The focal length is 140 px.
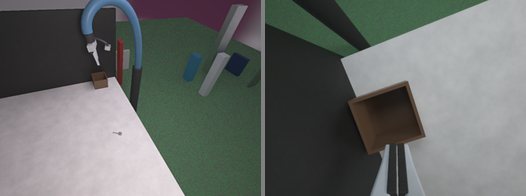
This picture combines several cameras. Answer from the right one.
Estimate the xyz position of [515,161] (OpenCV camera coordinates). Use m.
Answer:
(0.279, 0.148, 0.313)

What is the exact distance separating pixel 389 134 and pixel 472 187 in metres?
0.245

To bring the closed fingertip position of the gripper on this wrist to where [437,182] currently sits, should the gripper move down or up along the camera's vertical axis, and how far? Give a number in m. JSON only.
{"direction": "down", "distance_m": 0.156}

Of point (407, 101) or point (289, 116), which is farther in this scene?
point (407, 101)

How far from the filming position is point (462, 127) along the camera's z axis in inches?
11.91

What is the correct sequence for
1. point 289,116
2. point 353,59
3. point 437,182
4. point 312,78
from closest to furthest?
point 289,116, point 312,78, point 353,59, point 437,182

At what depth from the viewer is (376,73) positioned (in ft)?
0.942

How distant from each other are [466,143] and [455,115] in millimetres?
73

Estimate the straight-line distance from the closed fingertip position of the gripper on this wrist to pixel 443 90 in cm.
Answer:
21.1

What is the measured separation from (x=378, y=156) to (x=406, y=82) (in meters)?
0.178

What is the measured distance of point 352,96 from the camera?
10.64 inches

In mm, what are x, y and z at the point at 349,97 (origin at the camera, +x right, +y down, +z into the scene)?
(-87, 0, 256)

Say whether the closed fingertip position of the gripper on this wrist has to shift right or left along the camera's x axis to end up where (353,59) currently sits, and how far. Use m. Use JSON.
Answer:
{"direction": "left", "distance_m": 0.091}

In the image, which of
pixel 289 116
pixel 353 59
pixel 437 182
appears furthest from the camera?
pixel 437 182

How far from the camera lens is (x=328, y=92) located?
0.618 feet

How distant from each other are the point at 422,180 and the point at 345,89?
0.896 ft

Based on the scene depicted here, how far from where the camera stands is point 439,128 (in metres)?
0.303

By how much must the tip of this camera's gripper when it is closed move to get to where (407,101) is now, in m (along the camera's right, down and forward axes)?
(0.024, -0.039, 0.175)

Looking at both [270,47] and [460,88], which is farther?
[460,88]

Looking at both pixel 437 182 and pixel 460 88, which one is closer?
pixel 460 88

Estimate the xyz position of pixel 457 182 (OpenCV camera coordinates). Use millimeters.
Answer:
(146, 200, 322)

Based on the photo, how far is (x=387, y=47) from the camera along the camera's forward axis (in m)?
0.280

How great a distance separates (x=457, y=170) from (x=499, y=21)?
333 mm

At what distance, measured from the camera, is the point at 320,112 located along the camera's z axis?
15.6 centimetres

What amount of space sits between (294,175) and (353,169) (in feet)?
0.295

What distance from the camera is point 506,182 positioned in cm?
32.1

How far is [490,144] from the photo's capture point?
1.010 feet
